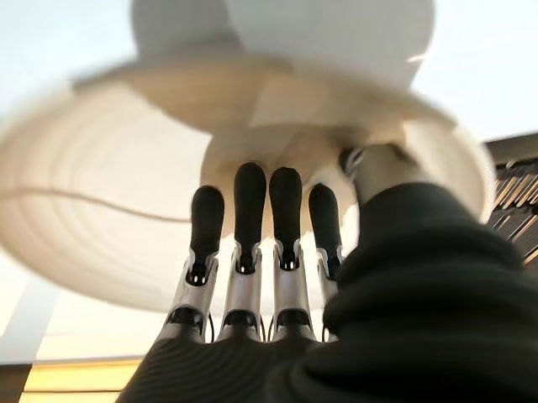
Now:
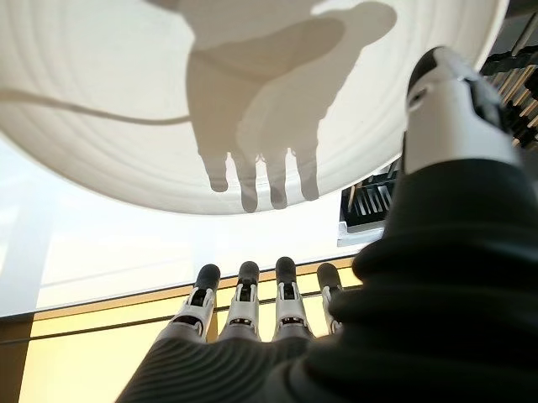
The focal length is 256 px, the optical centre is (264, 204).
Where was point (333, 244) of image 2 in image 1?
hidden
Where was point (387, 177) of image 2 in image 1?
hidden
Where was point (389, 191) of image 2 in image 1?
hidden
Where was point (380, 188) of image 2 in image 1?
hidden
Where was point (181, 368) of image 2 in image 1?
on the gripper
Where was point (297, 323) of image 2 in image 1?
on the gripper
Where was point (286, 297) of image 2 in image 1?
on the gripper
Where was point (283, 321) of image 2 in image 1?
on the gripper
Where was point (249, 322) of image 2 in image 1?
on the gripper
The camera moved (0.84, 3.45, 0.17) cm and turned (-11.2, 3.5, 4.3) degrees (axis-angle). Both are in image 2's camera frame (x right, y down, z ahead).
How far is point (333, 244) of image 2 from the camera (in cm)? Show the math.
Match in image 1: hidden, so can't triangulate
Depth by eye ≈ 44.3 cm
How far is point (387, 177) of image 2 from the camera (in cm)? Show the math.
Match in image 1: hidden, so can't triangulate
Depth by eye ≈ 37.9 cm
